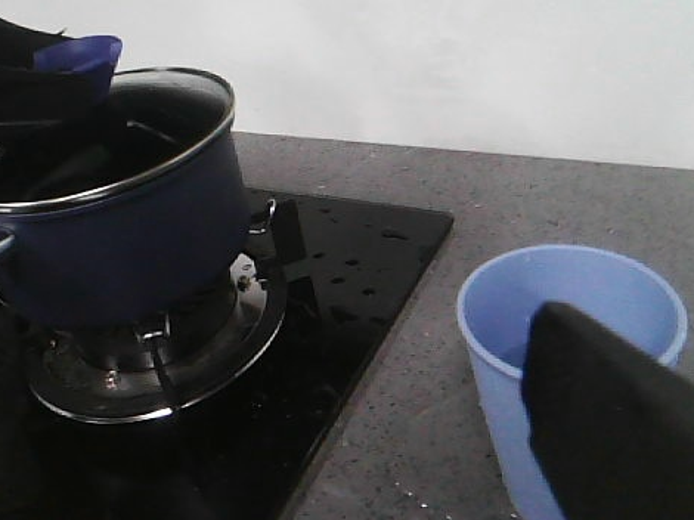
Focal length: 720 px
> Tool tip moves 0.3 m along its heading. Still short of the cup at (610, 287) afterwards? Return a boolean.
False
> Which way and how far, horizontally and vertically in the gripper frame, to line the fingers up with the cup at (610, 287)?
14.3 cm right, 8.9 cm down
